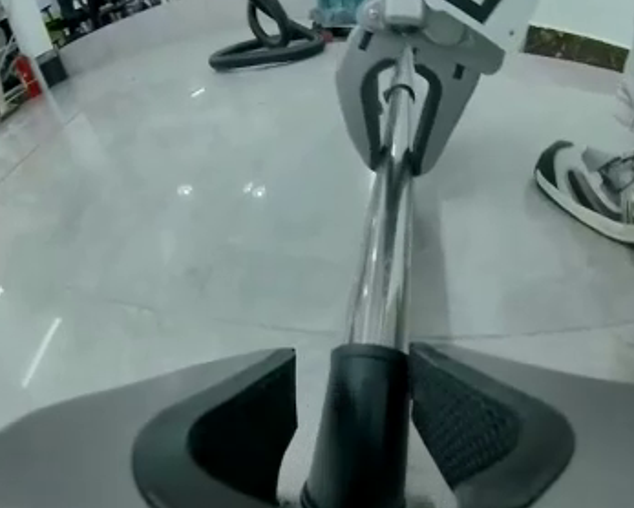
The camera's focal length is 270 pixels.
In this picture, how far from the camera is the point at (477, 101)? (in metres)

0.371m

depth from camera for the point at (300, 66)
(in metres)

0.591m

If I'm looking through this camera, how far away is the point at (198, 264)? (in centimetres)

24.4cm

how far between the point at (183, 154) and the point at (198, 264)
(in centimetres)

22.5cm

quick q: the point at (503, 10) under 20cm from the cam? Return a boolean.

true

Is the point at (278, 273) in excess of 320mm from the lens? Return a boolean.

false

